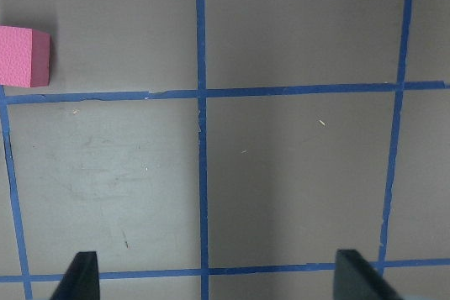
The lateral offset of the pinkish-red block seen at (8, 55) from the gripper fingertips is 20.1 centimetres to the left.
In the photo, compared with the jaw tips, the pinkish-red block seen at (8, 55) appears higher.
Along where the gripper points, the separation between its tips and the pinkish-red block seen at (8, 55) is 26.4 centimetres.
